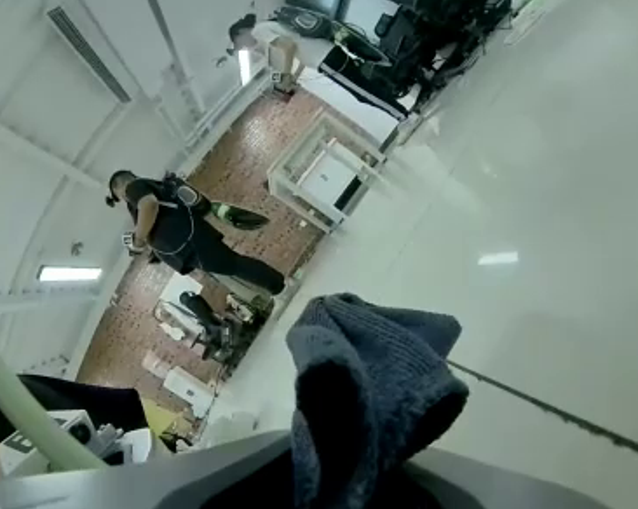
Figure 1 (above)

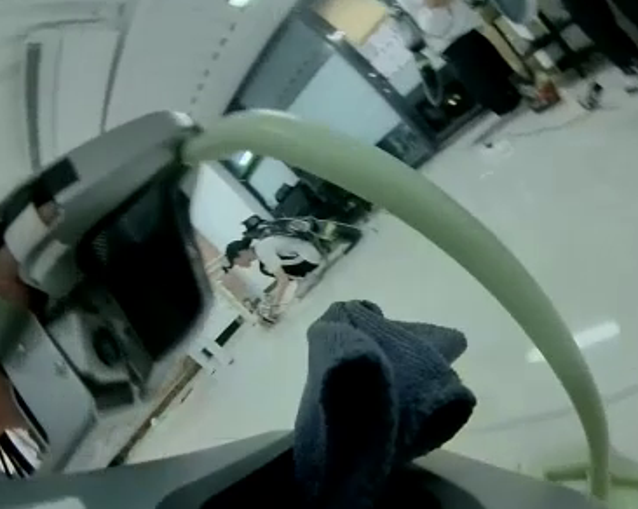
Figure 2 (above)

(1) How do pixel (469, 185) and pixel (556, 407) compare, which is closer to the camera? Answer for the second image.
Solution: pixel (556, 407)
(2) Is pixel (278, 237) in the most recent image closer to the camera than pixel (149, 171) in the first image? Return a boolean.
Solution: true
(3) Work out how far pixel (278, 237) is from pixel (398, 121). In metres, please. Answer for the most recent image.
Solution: about 2.27 m
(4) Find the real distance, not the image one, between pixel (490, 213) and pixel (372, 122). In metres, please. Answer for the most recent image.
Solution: about 2.93 m
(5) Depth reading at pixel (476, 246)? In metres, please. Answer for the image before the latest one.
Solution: about 0.21 m
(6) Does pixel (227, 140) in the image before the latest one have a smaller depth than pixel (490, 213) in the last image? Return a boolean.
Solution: false
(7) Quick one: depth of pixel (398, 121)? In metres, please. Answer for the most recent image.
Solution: about 3.09 m
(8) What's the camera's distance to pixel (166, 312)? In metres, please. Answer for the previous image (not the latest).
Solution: about 3.36 m
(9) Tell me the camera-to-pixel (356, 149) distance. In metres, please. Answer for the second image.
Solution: about 0.09 m
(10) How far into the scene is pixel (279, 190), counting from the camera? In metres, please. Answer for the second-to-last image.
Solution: about 2.60 m
